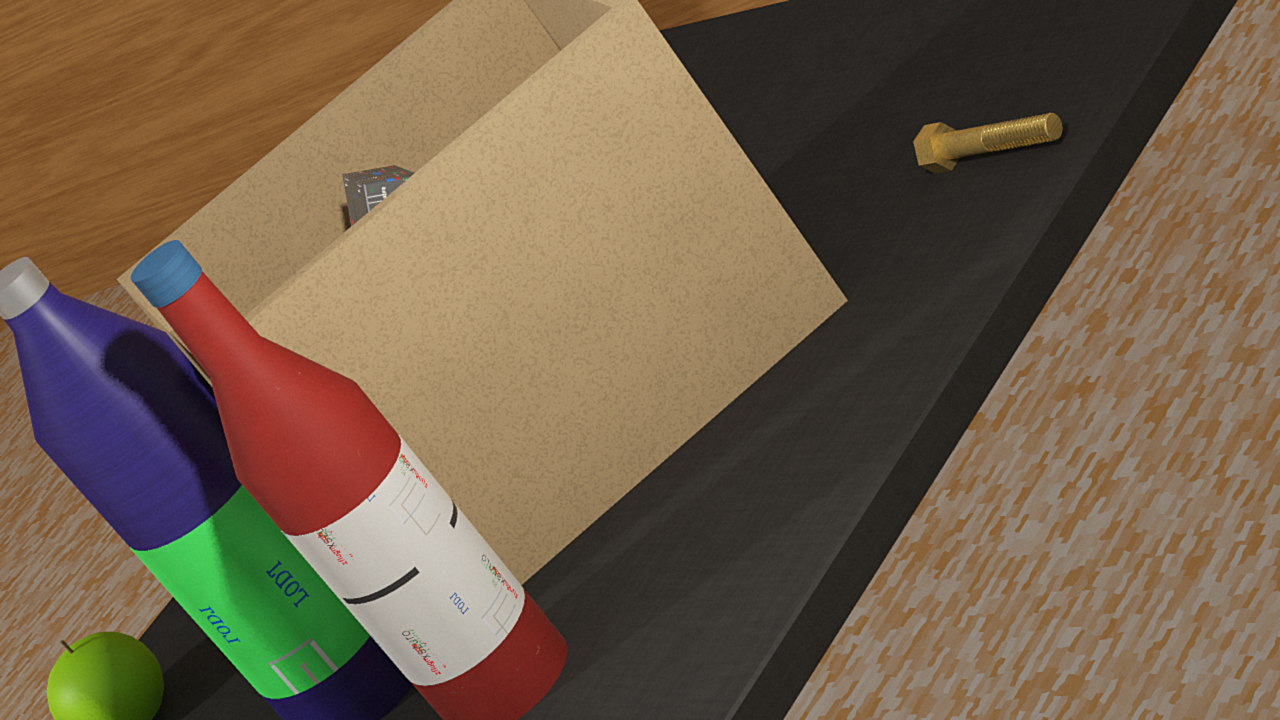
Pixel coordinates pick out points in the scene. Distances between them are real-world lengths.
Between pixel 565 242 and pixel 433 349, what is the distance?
3.61 inches

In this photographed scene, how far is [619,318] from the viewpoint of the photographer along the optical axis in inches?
61.62

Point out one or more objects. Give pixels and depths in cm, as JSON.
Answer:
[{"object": "bottle", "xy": [187, 501], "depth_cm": 148.4}]

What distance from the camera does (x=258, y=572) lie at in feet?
4.95

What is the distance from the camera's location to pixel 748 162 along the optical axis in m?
1.57

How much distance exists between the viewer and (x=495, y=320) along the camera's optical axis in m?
1.54

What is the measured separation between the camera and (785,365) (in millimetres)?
1600

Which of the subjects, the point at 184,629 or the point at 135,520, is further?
the point at 184,629

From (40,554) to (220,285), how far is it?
2983 millimetres

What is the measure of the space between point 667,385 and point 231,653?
279 mm

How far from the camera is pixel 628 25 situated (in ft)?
5.00

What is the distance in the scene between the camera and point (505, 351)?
1544 millimetres

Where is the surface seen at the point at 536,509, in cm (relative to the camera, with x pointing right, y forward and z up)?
(-5.7, 157.4, -8.2)

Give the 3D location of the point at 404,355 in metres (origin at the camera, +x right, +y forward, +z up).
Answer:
(-0.125, 1.522, 0.002)

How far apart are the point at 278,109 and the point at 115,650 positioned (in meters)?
3.26

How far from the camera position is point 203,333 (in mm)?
1385

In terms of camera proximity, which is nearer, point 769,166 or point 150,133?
point 769,166

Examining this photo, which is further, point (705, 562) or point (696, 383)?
point (696, 383)
